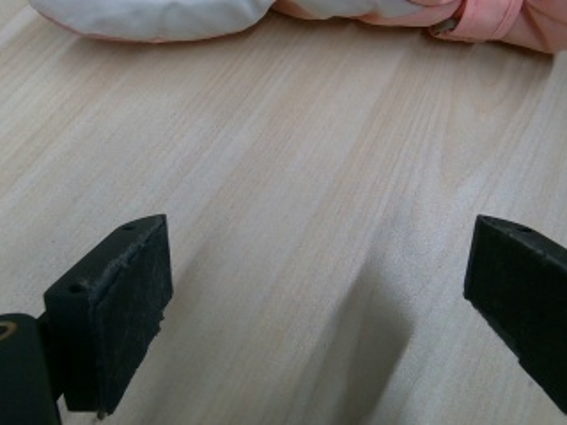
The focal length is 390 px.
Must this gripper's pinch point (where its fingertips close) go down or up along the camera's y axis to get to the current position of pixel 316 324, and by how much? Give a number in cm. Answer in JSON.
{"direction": "down", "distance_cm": 2.5}

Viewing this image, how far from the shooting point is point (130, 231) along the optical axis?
8.2 centimetres

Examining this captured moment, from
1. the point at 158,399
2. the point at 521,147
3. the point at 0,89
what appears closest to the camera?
the point at 158,399

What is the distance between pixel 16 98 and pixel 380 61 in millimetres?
128

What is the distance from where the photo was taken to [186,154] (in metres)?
0.12

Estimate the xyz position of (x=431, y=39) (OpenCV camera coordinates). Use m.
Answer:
(0.061, -0.071, 0.157)

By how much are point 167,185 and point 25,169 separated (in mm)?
42

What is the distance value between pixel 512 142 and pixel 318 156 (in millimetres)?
78

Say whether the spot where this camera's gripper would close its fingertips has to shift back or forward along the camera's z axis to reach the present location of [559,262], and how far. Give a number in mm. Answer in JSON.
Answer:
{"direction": "back", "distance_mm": 46}

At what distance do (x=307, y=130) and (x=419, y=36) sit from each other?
68 mm

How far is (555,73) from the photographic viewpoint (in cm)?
16.2

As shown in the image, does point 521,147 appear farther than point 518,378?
Yes

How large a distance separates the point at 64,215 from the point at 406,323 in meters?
0.11

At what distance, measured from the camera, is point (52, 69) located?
0.13 meters

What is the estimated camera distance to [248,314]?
0.11 metres

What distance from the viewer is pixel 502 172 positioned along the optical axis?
141 millimetres

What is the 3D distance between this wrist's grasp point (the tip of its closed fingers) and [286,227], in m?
0.01

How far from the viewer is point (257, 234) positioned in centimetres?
11.9

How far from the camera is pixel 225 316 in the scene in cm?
11.0

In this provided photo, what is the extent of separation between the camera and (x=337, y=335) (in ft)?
0.37

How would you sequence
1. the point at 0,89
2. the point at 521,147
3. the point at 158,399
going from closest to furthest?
the point at 158,399 < the point at 0,89 < the point at 521,147

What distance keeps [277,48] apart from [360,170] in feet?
0.19

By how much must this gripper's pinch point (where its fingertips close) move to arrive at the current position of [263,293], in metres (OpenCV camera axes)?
(-0.016, 0.016, 0.000)

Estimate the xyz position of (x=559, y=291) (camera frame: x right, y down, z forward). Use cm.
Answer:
(4.8, 1.4, 6.6)

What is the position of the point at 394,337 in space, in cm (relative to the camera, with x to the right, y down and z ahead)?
(3.3, 3.8, 11.5)

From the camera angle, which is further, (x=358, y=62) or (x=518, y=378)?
(x=358, y=62)

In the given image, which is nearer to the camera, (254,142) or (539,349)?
(539,349)
